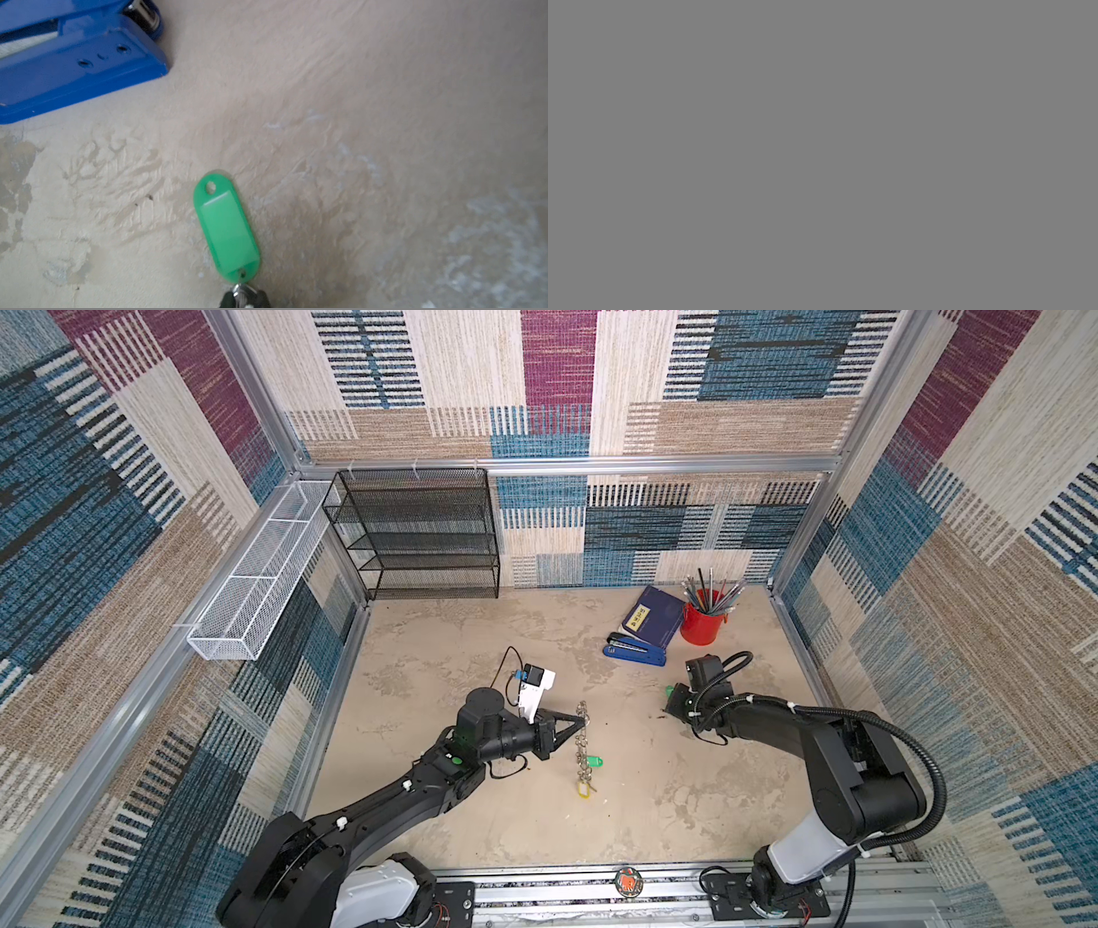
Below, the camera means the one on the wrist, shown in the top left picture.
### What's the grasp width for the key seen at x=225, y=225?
0.022 meters.

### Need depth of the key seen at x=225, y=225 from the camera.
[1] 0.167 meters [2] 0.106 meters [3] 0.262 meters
[2] 0.106 meters

